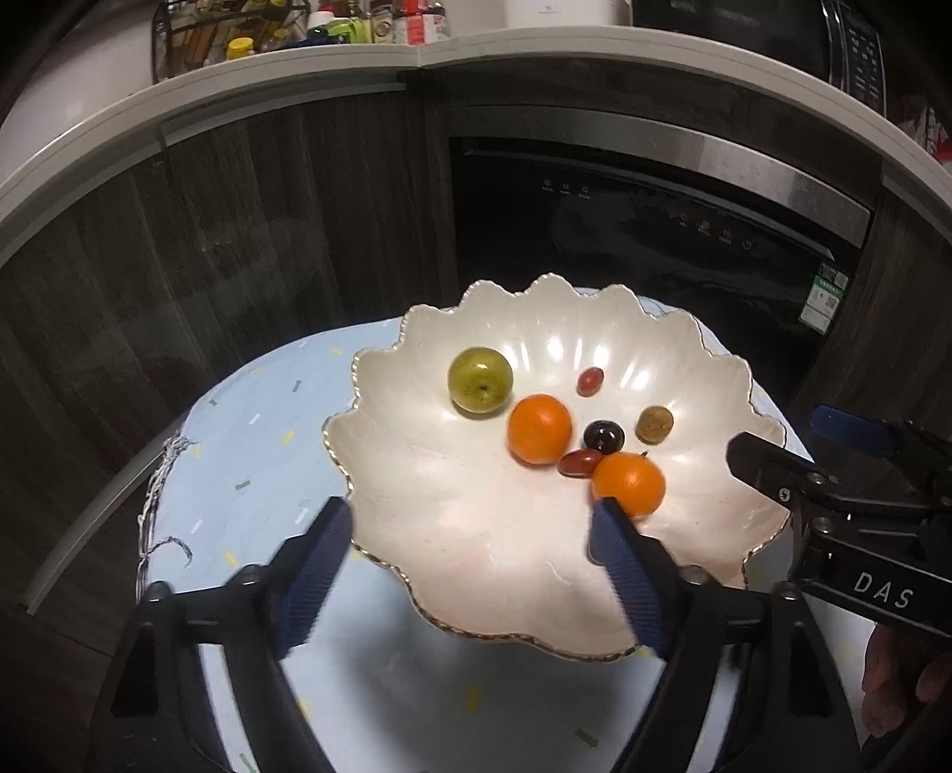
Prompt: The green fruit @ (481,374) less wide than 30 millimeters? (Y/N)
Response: N

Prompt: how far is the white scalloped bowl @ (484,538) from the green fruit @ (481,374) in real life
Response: Just about 110 millimeters.

